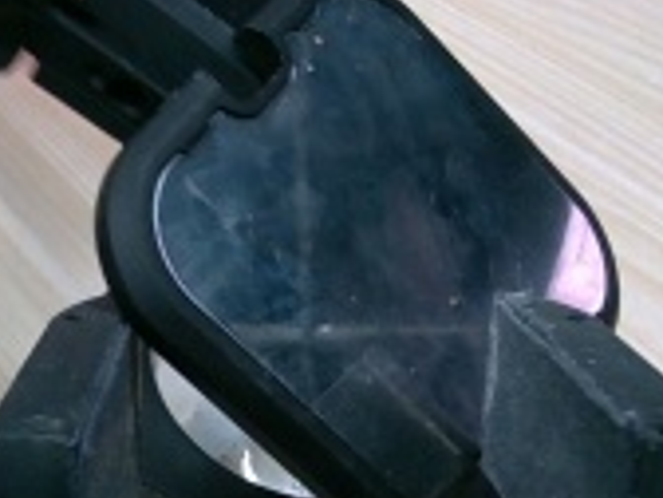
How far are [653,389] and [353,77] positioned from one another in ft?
0.245

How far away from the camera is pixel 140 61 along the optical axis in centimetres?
12.5

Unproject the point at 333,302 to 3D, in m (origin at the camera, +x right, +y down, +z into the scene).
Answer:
(0.000, 0.008, 0.124)

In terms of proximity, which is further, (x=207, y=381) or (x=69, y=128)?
(x=69, y=128)

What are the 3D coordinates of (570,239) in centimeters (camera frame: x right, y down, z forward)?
(4.1, -0.1, 15.3)

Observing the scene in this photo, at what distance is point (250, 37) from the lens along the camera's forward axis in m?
0.131

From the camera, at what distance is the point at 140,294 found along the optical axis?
0.098m

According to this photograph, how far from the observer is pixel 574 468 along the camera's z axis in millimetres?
82

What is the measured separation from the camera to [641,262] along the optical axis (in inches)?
11.09

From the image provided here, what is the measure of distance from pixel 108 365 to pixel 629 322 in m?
0.213

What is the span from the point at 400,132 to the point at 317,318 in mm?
36

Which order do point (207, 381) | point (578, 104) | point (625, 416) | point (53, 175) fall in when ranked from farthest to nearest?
point (578, 104), point (53, 175), point (207, 381), point (625, 416)

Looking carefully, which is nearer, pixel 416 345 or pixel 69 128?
pixel 416 345

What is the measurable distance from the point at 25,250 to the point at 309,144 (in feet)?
0.499

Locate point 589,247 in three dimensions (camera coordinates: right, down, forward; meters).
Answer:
(0.044, 0.000, 0.155)

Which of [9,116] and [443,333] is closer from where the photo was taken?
[443,333]

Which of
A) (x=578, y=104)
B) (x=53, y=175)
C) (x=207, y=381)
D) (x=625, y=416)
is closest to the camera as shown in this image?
(x=625, y=416)

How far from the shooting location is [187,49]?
4.93 inches

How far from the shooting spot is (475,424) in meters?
0.115

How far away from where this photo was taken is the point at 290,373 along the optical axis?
11.7 cm

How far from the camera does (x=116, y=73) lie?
125 millimetres

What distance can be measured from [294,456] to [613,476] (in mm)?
51
